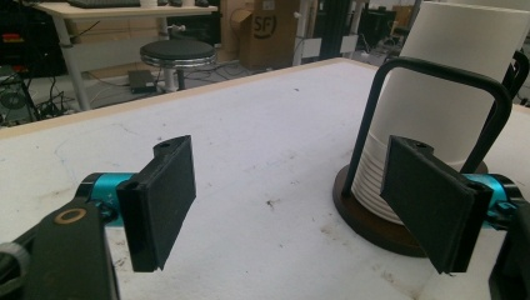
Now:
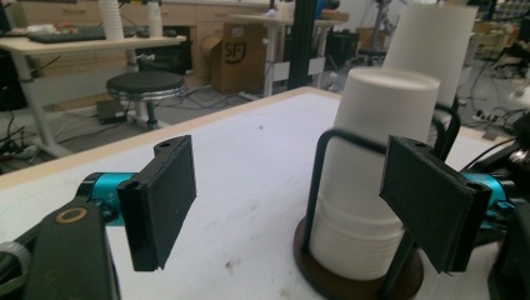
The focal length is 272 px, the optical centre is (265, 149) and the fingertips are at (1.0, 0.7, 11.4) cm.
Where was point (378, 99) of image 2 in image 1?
[457, 24]
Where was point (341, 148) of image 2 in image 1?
[403, 79]
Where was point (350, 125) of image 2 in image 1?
[418, 54]
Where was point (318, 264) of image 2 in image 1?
[361, 206]
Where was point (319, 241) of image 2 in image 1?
[364, 186]
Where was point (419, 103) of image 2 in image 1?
[506, 31]
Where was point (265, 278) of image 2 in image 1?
[306, 216]
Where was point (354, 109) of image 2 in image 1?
[427, 36]
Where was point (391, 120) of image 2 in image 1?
[469, 49]
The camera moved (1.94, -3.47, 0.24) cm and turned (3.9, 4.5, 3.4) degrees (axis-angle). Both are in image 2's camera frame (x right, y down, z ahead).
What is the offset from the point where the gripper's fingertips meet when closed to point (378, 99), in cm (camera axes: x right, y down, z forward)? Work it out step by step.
Match in image 1: (457, 24)
Lens distortion: small
Corrected for the turn = (457, 24) rotated by (-3.9, -4.5, -3.4) degrees = (415, 42)
Parallax in y = 42 − 99 = -57 px
Pixels from centre = 42 − 149 = -107 px
Depth = (focal length × move down − pixels from centre × move ahead) ÷ parallax = (272 × (-3.47) − (-107) × 0.24) ÷ (-57) = (-943.84 − (-25.68)) ÷ (-57) = -918.16 ÷ (-57) = 16.1 cm
Right of the camera = (x − centre x) × depth ÷ focal length = (378 − 265) × 16.1 ÷ 272 = 6.7 cm
Down from the camera = (y − centre y) × depth ÷ focal length = (99 − 149) × 16.1 ÷ 272 = -3.0 cm
From the fingertips = (right, down, depth) − fingertips = (6.7, -3.0, 16.1) − (1.0, 0.7, 11.4) = (5.7, -3.7, 4.7) cm
If I closed now, would that point be between the fingertips? no
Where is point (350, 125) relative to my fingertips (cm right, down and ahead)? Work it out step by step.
Match in image 1: (418, 54)
Lens distortion: small
Corrected for the turn = (418, 54) rotated by (-3.9, -4.5, -3.4) degrees = (383, 70)
Parallax in y = 70 − 125 = -55 px
Pixels from centre = 70 − 149 = -79 px
Depth = (focal length × move down − pixels from centre × move ahead) ÷ parallax = (272 × (-3.47) − (-79) × 0.24) ÷ (-55) = (-943.84 − (-18.96)) ÷ (-55) = -924.88 ÷ (-55) = 16.8 cm
Right of the camera = (x − centre x) × depth ÷ focal length = (350 − 265) × 16.8 ÷ 272 = 5.2 cm
Down from the camera = (y − centre y) × depth ÷ focal length = (125 − 149) × 16.8 ÷ 272 = -1.5 cm
From the fingertips = (right, down, depth) − fingertips = (5.2, -1.5, 16.8) − (1.0, 0.7, 11.4) = (4.2, -2.2, 5.4) cm
If I closed now, would that point be between the fingertips? no
